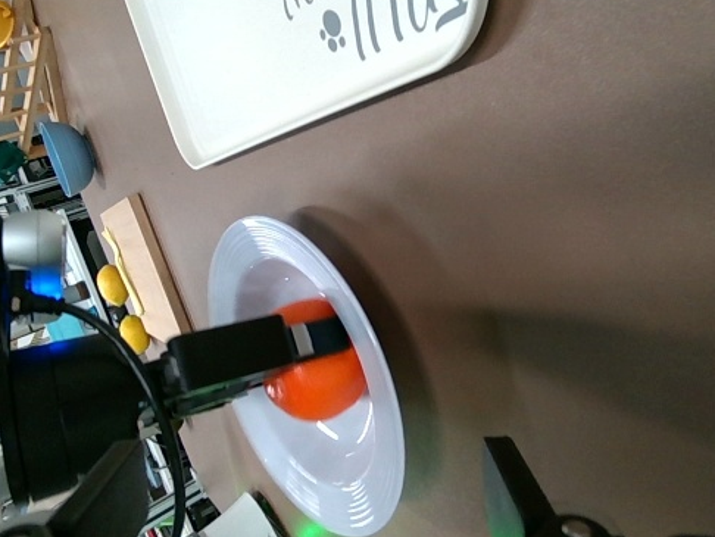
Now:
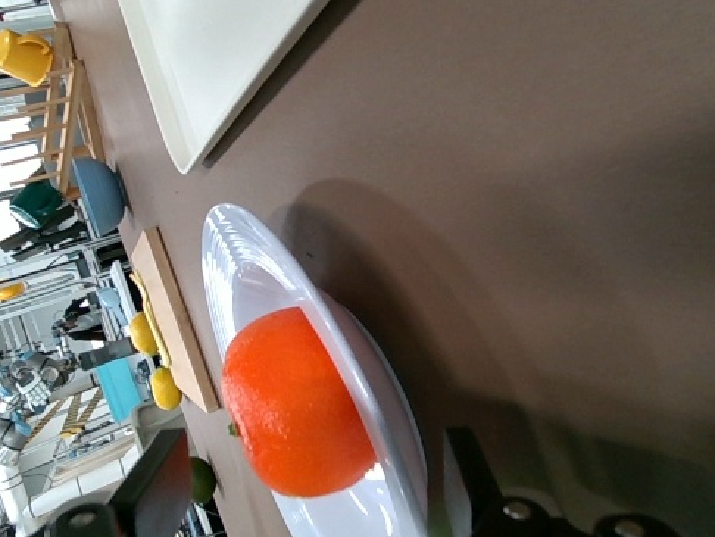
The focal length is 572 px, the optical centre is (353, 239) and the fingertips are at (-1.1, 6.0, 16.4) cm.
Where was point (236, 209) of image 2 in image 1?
[275, 223]
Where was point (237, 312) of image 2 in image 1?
[247, 287]
